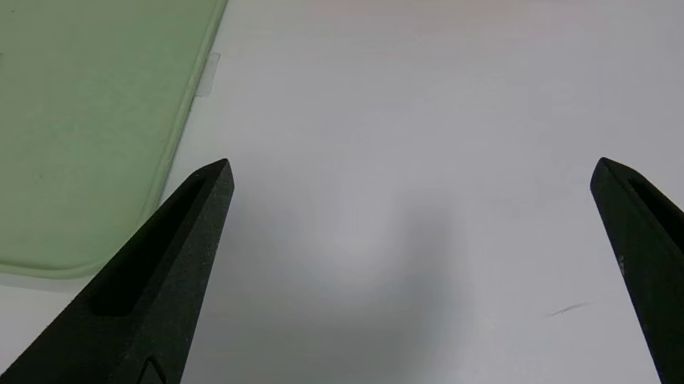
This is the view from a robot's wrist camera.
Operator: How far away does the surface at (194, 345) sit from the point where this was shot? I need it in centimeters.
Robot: 20.0 centimeters
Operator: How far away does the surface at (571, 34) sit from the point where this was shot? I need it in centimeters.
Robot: 29.1 centimeters
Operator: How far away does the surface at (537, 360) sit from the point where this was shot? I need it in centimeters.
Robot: 20.2 centimeters
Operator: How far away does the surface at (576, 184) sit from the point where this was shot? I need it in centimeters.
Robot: 24.2 centimeters
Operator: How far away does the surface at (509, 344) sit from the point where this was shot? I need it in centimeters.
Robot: 20.5 centimeters
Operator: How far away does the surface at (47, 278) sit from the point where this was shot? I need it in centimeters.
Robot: 20.9 centimeters
